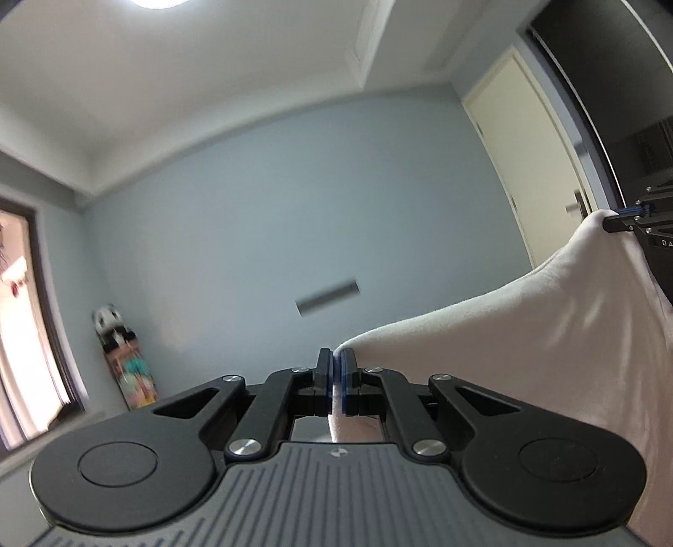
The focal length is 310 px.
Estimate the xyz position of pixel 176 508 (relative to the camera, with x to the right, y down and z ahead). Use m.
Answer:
(-0.028, 0.040, 0.038)

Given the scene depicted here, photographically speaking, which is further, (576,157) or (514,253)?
(514,253)

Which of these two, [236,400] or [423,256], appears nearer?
[236,400]

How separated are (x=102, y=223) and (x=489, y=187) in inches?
123.02

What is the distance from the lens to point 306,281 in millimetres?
2069

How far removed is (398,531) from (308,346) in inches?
80.38

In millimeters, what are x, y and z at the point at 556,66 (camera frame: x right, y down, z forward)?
(1302, -1273, 1189)

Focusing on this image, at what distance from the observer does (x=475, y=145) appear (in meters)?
2.218

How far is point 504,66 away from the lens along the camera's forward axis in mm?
1525

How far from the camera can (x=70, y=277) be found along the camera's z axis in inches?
64.12

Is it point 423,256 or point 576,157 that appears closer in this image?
point 576,157

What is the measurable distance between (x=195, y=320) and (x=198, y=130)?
1397mm

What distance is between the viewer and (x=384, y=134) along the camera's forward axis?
2.170 m

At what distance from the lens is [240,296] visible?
2026 mm

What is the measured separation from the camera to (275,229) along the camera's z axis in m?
2.071

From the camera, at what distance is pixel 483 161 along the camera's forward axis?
2214 millimetres

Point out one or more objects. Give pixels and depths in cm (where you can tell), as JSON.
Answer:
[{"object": "cream door", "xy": [534, 139], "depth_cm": 163.6}, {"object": "colourful skateboard", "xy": [128, 370], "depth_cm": 172.9}, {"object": "pale blue wall", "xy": [236, 236], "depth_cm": 204.6}, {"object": "white garment", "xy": [525, 336]}, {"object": "small dark rectangular vent", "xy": [327, 296], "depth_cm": 207.3}]

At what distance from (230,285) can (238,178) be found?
76.4 centimetres
